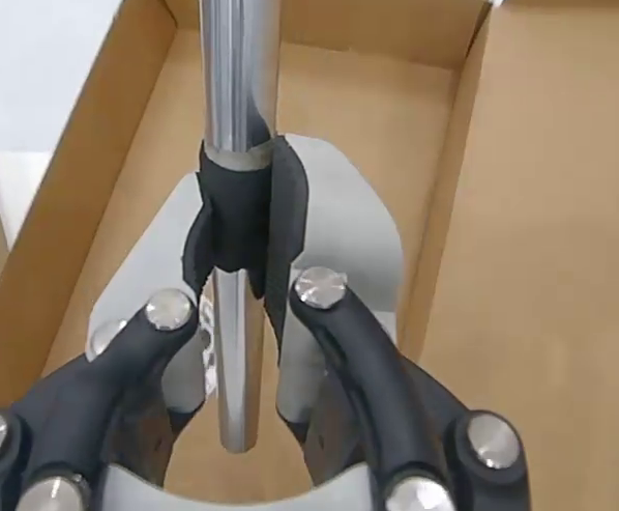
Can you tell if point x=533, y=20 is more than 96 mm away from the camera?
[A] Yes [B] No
[A]
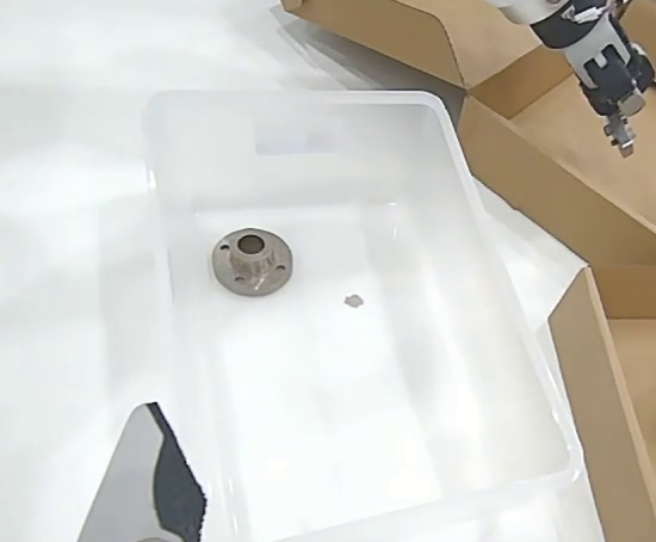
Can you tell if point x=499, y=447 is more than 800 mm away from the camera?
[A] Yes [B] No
[B]
